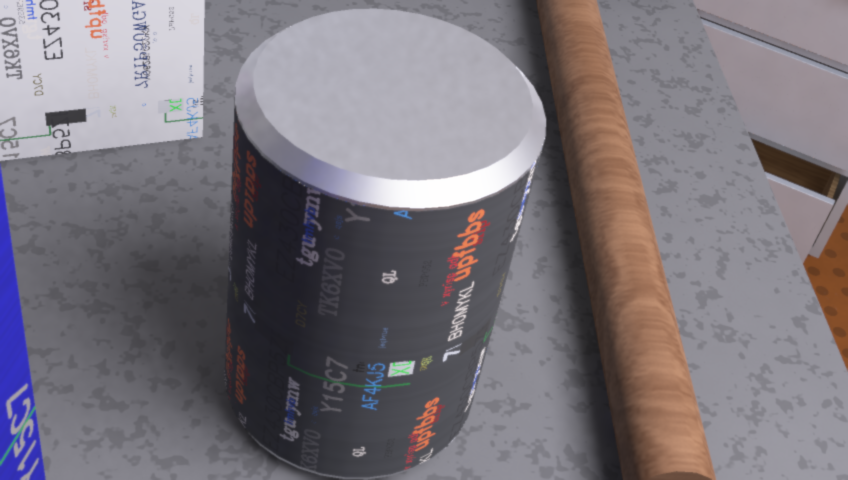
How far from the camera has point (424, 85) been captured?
275mm

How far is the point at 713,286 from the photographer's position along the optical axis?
0.401 m

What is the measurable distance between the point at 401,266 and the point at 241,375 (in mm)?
74

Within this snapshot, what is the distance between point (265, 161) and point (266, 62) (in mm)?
29

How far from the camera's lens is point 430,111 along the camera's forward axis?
268mm

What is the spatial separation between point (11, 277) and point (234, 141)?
0.093 metres

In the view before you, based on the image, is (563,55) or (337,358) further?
(563,55)

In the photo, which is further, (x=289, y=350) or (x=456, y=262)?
(x=289, y=350)

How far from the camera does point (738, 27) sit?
5.489ft

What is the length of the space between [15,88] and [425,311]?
0.180 meters

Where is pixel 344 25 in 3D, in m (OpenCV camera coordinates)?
(-0.020, -0.053, 0.288)

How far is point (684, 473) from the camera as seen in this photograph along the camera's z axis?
0.311 metres

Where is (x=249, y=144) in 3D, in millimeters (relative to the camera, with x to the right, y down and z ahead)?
(-39, -21, 260)

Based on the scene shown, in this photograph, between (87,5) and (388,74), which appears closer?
(388,74)

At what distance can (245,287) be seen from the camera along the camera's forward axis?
29.0 cm

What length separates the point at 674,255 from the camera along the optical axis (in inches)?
16.14

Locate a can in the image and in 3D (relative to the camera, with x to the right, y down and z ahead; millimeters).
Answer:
[371, 234], at (-12, -1, 255)

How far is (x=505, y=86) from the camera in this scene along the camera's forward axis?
279mm
